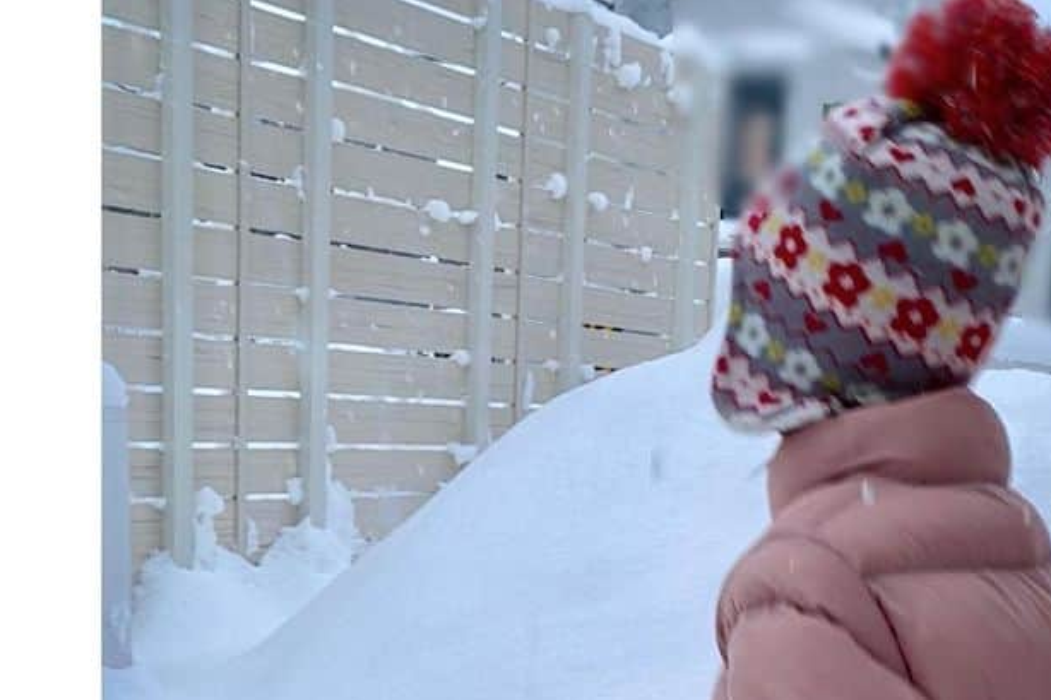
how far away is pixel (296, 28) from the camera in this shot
160.8 cm
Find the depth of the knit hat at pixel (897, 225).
140.9 cm
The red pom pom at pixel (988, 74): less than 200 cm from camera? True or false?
True
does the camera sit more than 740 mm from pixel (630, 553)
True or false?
True
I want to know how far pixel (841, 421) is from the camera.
145.7 cm
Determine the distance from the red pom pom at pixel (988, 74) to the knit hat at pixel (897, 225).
11.2 cm
